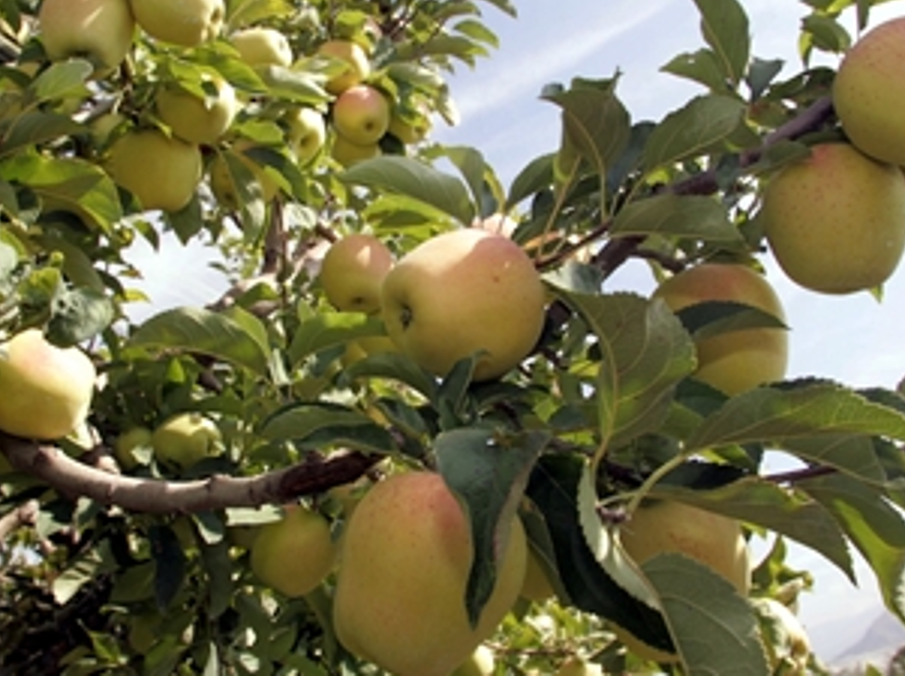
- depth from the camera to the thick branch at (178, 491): 61.3cm
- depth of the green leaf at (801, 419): 47.1cm
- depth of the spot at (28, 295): 61.6cm
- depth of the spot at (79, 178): 74.5cm
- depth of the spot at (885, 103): 57.7cm
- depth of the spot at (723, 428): 48.6cm
